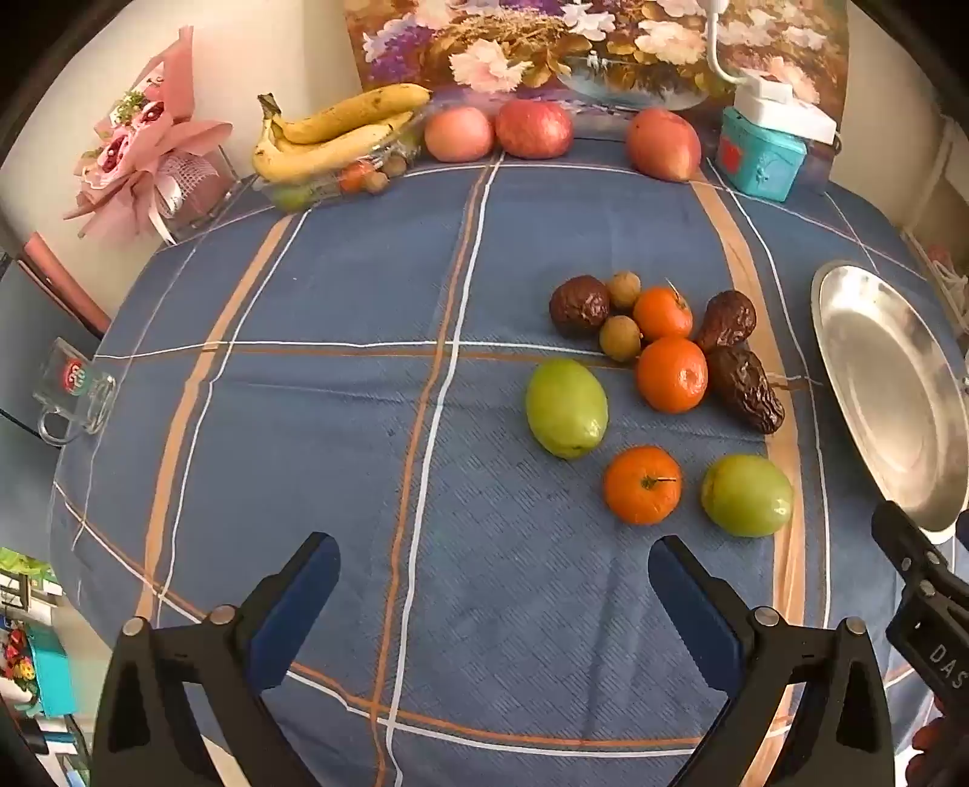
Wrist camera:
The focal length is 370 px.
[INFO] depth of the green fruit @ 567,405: 15.9 cm.
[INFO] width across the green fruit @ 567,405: 3.7 cm.
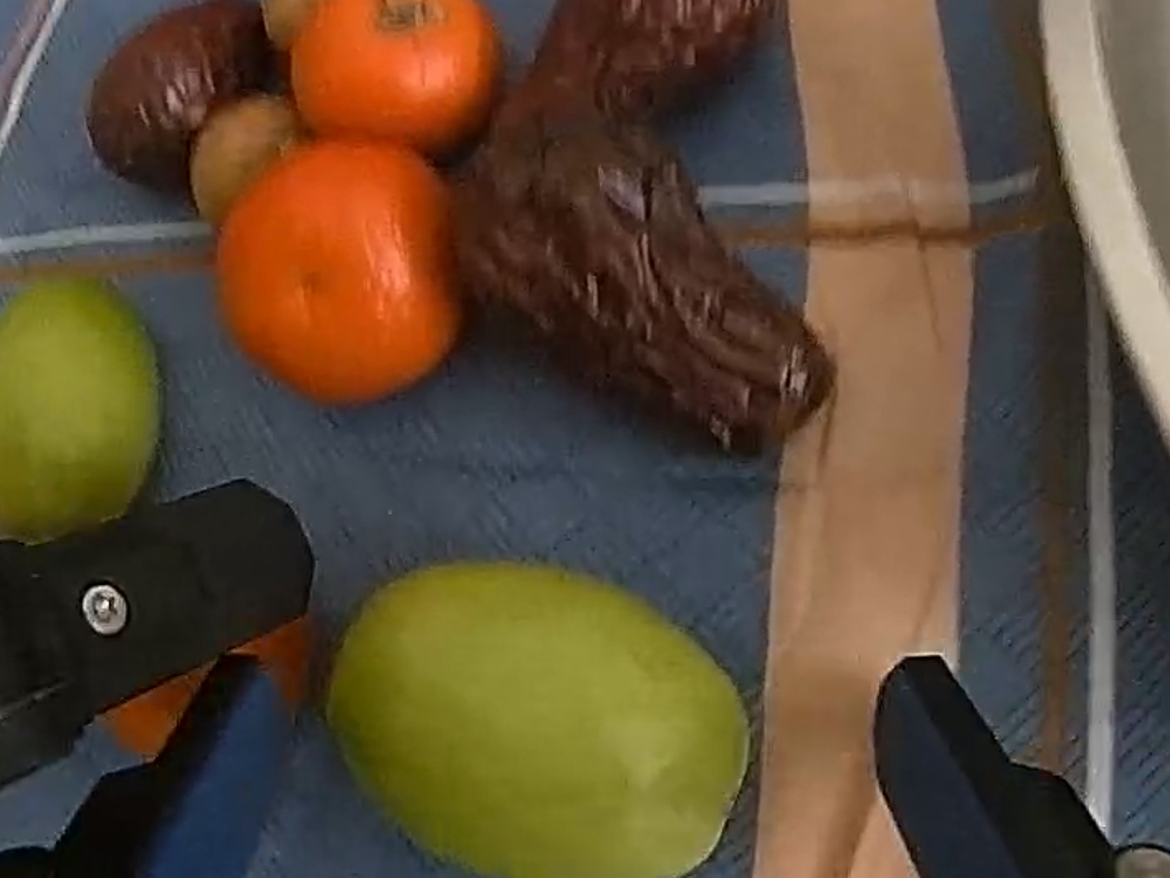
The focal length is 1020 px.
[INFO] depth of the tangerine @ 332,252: 13.5 cm.
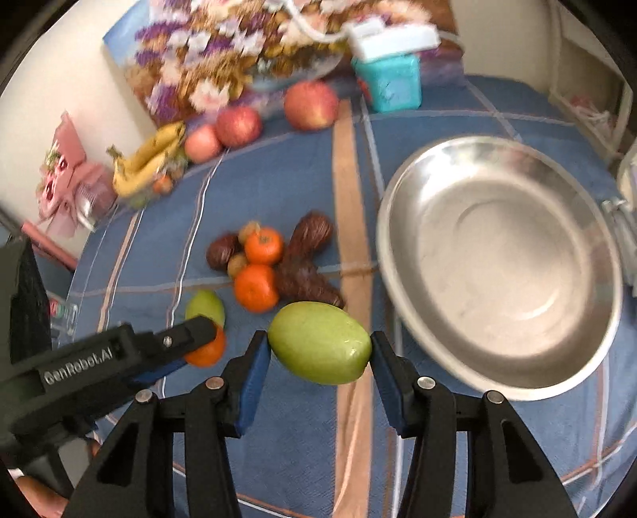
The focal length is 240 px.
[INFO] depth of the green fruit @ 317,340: 10.2 cm.
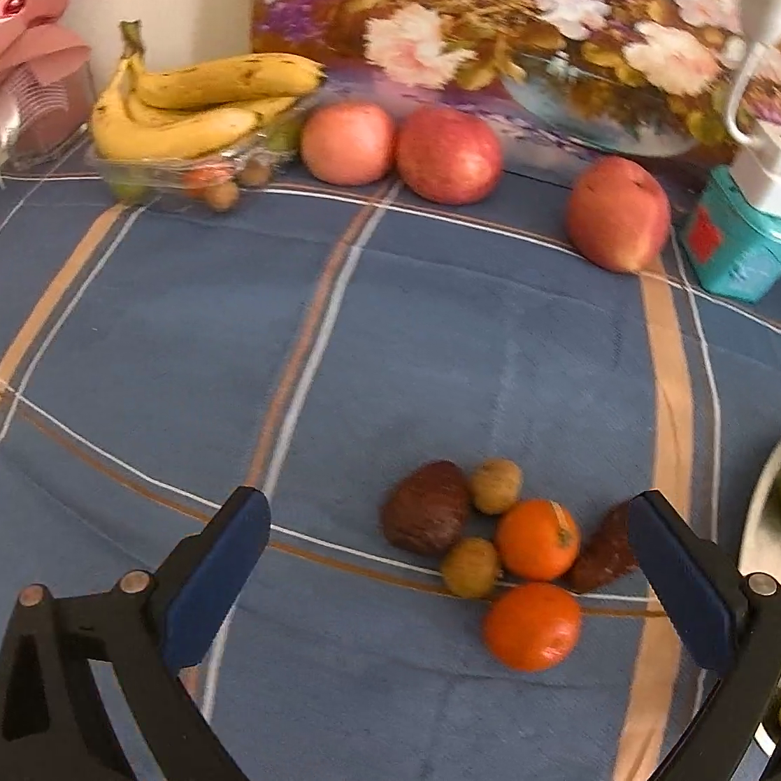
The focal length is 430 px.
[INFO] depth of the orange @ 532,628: 13.5 cm.
